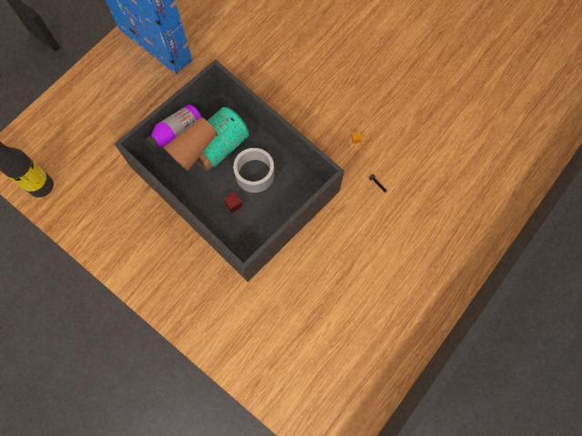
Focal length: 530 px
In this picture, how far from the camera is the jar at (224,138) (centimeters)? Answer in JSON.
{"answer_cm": 119}
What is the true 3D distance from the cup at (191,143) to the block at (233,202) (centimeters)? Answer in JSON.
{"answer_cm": 17}
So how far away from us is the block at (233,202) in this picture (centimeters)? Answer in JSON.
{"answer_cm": 120}
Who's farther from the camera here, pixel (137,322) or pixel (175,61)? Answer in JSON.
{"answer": "pixel (137,322)"}
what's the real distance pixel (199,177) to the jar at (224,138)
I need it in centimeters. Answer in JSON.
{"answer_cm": 12}
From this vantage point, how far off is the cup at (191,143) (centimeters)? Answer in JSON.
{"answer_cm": 112}
